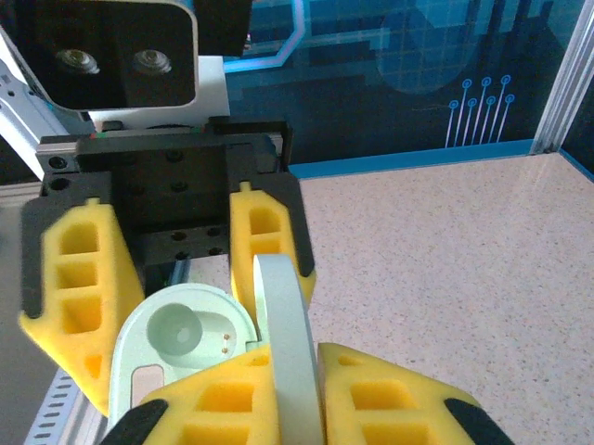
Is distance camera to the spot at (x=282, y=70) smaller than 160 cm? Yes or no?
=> yes
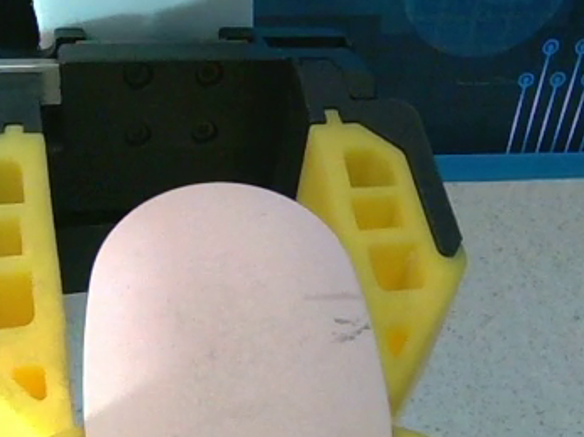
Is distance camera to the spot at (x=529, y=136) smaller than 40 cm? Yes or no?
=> no
